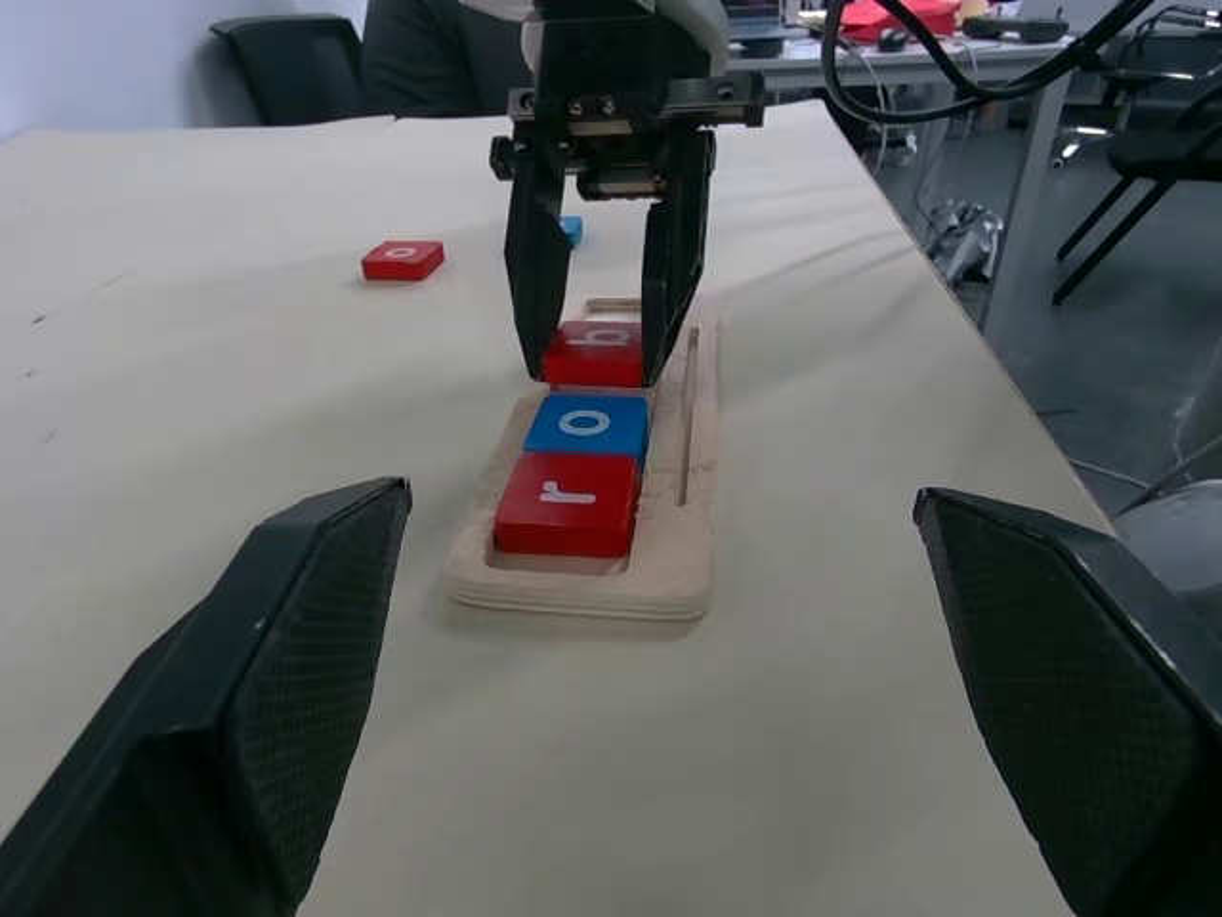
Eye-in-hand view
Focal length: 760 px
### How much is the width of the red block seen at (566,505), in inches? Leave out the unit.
1.2

